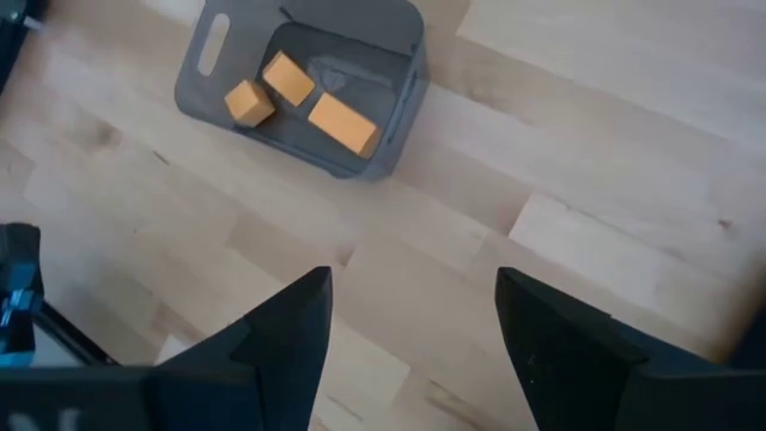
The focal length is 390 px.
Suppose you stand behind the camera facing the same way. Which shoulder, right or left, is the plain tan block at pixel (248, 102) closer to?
Left
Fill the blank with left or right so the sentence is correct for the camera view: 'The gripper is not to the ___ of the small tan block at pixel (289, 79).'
Left
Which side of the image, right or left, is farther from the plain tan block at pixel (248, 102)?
Right
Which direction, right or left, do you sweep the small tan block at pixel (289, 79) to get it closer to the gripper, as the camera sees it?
Right
